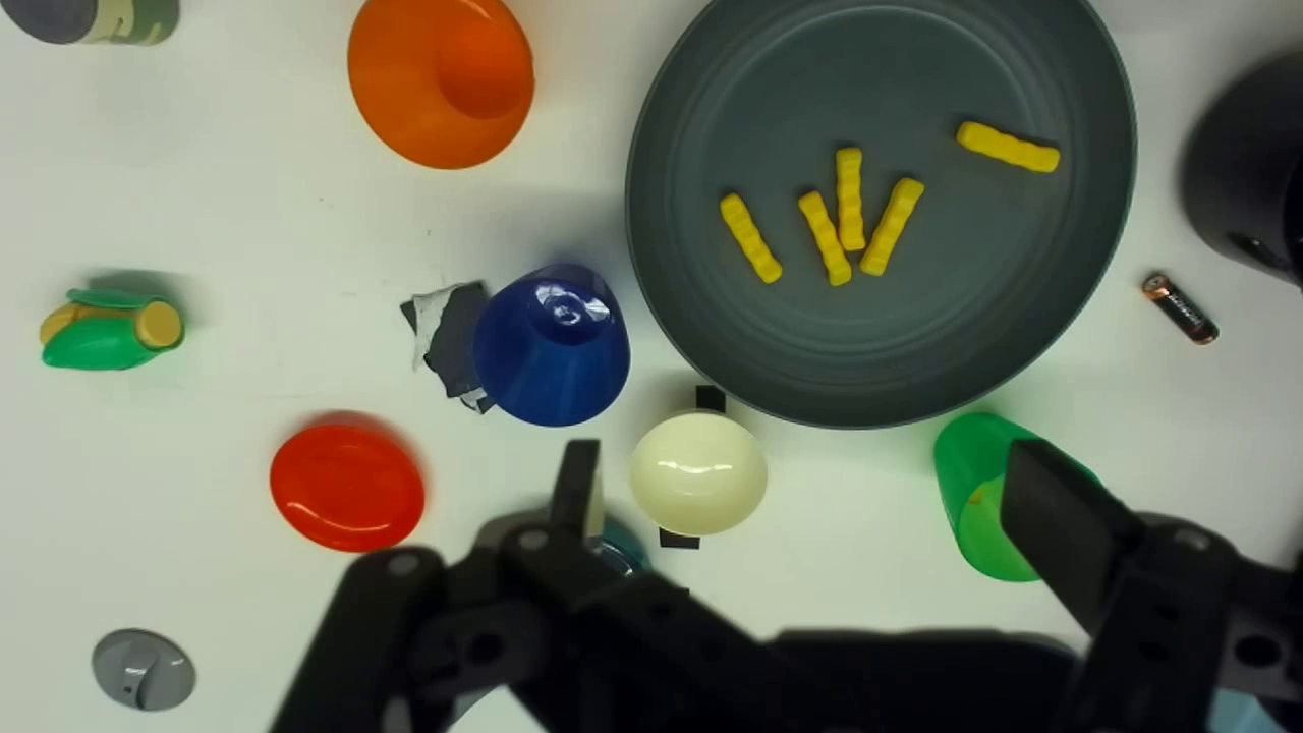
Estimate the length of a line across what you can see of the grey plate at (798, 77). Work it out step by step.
Real span ≈ 24.7 cm
Opposite edges: (627, 213), (1125, 213)
Apparent span = 1125 − 627 = 498 px
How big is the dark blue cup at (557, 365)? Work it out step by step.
Real span ≈ 8.0 cm
Opposite edges: (522, 277), (580, 422)
Apparent span = √((580 − 522)² + (422 − 277)²) = 156 px
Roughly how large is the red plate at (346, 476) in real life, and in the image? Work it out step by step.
Real span ≈ 9.4 cm
Opposite edges: (271, 488), (422, 488)
Apparent span = 422 − 271 = 151 px
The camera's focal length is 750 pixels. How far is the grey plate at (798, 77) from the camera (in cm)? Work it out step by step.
Distance from the camera = focal length × real span ÷ apparent span = 750 × 24.7 ÷ 498 = 37.2 cm
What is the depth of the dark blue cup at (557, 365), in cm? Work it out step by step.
Distance from the camera = focal length × real span ÷ apparent span = 750 × 8.0 ÷ 156 = 38.5 cm
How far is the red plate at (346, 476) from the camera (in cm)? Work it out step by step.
Distance from the camera = focal length × real span ÷ apparent span = 750 × 9.4 ÷ 151 = 46.7 cm
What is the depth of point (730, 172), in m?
0.393
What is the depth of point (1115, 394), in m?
0.443
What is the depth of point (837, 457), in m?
0.465
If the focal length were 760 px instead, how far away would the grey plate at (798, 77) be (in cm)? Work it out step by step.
Distance from the camera = focal length × real span ÷ apparent span = 760 × 24.7 ÷ 498 = 37.7 cm
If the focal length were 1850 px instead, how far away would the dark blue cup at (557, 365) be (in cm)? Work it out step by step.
Distance from the camera = focal length × real span ÷ apparent span = 1850 × 8.0 ÷ 156 = 94.9 cm
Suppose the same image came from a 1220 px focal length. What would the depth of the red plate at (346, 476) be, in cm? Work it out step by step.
Distance from the camera = focal length × real span ÷ apparent span = 1220 × 9.4 ÷ 151 = 75.9 cm
